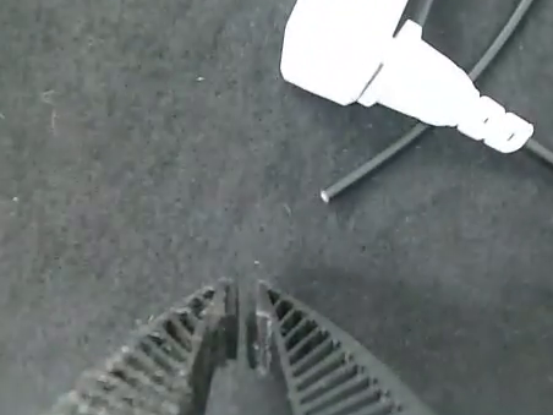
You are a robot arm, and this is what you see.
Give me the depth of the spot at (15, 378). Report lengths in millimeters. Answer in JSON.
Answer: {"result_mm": 140}
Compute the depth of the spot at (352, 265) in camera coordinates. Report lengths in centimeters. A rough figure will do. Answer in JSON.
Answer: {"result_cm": 14}
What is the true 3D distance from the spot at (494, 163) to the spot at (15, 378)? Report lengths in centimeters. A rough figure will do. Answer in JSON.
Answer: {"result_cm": 13}
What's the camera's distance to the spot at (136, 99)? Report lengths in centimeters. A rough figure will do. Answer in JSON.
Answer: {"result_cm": 14}
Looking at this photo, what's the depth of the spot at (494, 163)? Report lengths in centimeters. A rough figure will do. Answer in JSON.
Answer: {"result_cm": 13}
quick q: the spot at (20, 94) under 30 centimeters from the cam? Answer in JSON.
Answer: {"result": true}
